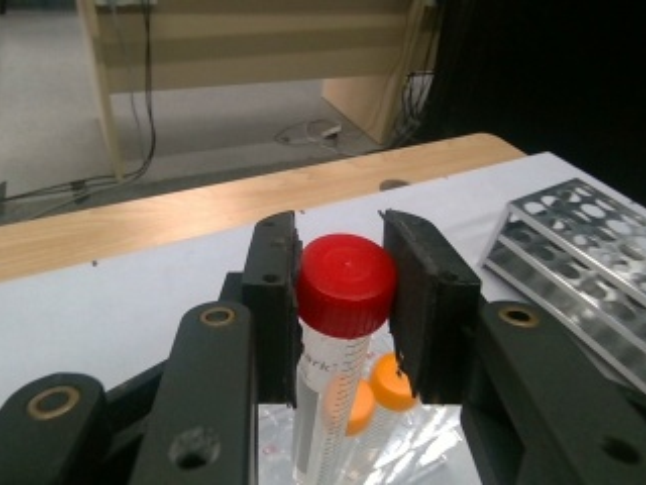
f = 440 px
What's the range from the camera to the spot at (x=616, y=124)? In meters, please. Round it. It's roughly 1.04m from the lens.
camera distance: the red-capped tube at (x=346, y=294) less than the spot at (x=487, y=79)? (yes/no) Yes
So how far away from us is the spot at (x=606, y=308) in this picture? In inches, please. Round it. Around 13in.
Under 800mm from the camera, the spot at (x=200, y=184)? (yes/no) No
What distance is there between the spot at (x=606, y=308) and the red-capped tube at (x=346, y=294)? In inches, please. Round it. They're about 13in apart.
